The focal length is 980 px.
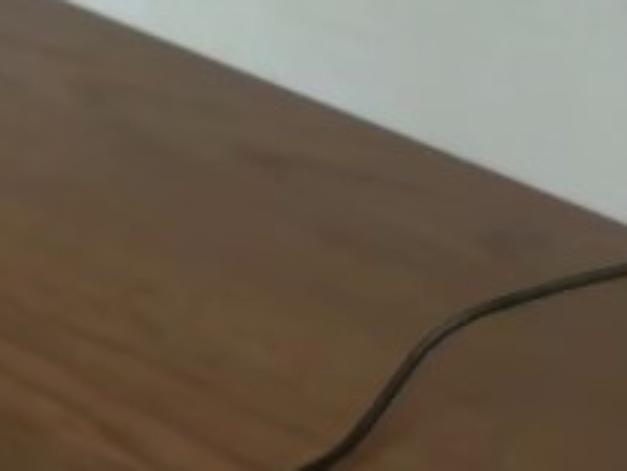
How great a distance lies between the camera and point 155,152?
511mm

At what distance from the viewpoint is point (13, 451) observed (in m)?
0.32

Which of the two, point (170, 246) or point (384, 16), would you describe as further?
point (384, 16)

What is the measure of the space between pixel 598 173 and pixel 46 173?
0.34 meters

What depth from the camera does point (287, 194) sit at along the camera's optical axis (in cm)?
51.3

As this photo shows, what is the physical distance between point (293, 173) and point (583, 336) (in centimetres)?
17.6

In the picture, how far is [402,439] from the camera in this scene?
37.7 centimetres

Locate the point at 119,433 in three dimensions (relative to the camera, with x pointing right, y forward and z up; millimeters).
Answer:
(-66, 338, -67)

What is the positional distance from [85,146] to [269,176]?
0.10 metres

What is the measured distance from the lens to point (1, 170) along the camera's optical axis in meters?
0.46

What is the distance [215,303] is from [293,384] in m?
0.05

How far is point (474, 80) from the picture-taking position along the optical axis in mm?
605

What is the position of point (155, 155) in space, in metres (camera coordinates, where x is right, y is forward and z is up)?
(-0.081, 0.511, 0.041)

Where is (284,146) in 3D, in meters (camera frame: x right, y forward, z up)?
(-0.015, 0.561, 0.051)

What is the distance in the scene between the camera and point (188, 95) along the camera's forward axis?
0.58 metres

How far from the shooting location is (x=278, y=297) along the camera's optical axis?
17.07 inches

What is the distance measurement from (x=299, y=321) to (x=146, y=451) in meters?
0.11

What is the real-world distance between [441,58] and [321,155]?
0.346 ft

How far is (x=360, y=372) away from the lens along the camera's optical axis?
405 mm
